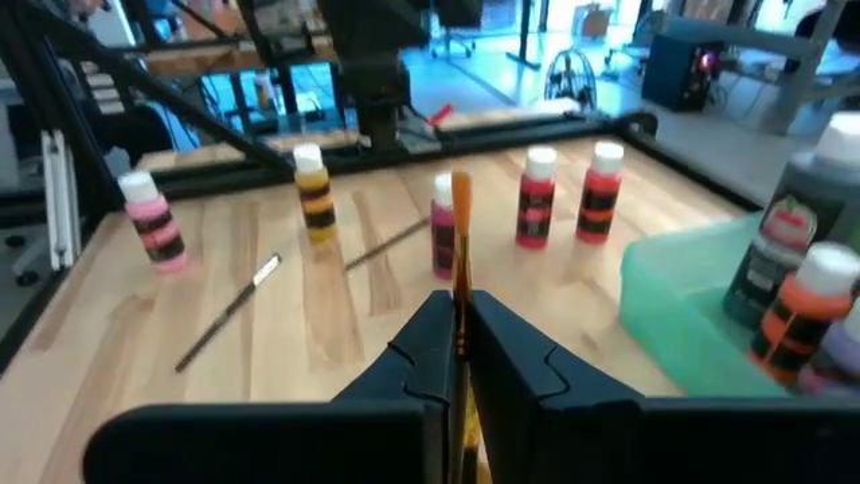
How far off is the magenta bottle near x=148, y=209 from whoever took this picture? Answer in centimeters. 39.9 cm
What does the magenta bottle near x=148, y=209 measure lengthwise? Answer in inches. 4.0 in
